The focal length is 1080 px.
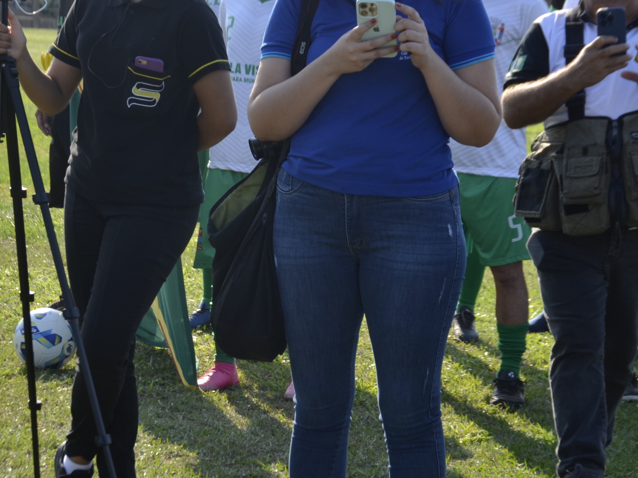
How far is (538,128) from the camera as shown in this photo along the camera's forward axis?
1592cm

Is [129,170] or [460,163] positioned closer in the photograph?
[129,170]

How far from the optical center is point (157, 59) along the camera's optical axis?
353 centimetres

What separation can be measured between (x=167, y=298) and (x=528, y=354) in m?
2.43

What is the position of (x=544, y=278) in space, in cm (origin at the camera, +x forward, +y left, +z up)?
(410, -85, -15)

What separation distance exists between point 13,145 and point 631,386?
3.70 meters

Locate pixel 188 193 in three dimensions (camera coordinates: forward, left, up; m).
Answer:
(3.68, 0.44, 0.15)

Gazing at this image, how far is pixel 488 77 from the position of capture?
9.67ft

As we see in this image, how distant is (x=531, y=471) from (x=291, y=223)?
7.28 feet

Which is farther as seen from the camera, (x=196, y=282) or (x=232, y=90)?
(x=196, y=282)

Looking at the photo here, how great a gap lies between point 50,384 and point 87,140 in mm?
2088

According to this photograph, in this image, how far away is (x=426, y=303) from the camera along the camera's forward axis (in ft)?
9.69

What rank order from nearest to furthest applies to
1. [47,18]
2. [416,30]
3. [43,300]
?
1. [416,30]
2. [43,300]
3. [47,18]

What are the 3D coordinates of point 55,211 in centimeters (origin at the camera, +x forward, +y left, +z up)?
(909, 221, 24)

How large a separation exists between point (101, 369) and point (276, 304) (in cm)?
81

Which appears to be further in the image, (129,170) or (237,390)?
(237,390)

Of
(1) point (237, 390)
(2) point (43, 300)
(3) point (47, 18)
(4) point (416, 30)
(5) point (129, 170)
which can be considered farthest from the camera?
(3) point (47, 18)

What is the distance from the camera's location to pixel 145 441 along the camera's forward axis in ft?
15.6

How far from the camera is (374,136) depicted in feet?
9.52

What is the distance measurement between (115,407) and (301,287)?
1071 mm

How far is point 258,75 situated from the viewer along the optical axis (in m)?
3.04

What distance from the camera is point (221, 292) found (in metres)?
3.15

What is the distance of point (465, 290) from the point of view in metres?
6.77
